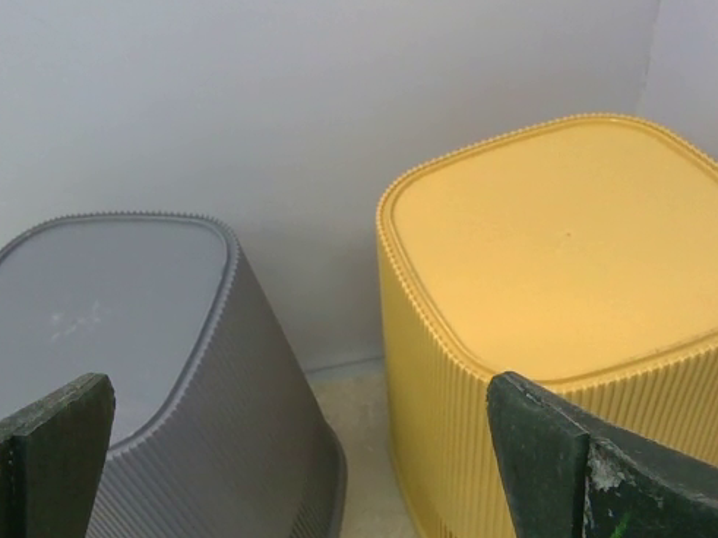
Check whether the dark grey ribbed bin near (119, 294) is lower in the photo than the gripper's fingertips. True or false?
False.
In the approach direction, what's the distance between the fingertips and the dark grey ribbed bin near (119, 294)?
Along where the gripper points, the separation between its tips and the dark grey ribbed bin is 18.4 centimeters.
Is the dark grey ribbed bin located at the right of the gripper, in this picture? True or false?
False.
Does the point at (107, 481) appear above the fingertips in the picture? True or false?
False.
